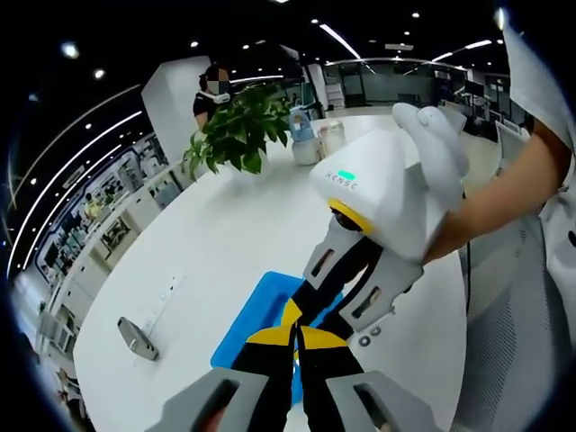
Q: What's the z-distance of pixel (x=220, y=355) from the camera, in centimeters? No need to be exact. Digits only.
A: 20
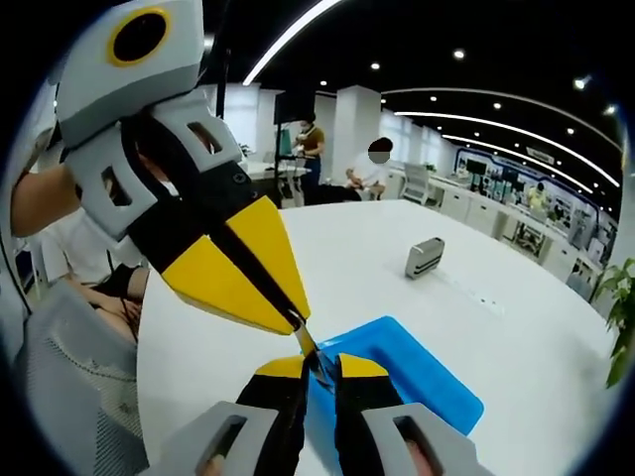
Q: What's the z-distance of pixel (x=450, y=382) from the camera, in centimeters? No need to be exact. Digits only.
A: 15
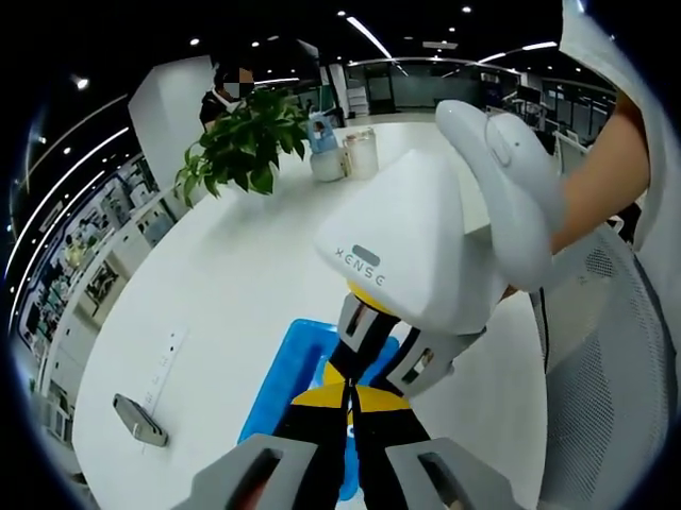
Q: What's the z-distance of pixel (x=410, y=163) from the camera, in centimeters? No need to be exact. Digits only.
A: 6
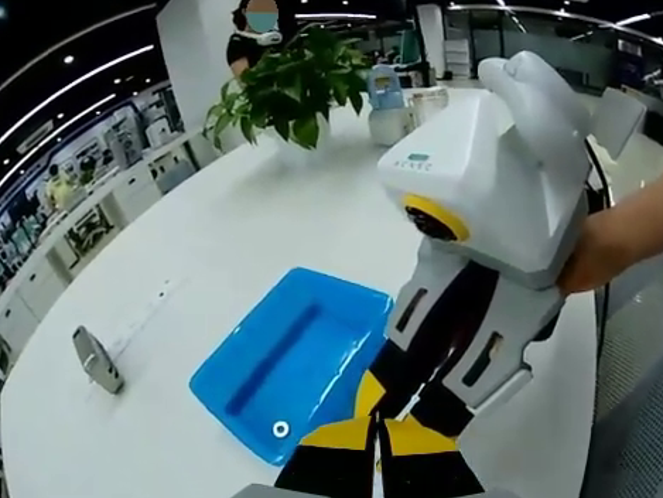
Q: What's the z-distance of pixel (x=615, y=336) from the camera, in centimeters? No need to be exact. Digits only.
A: 18
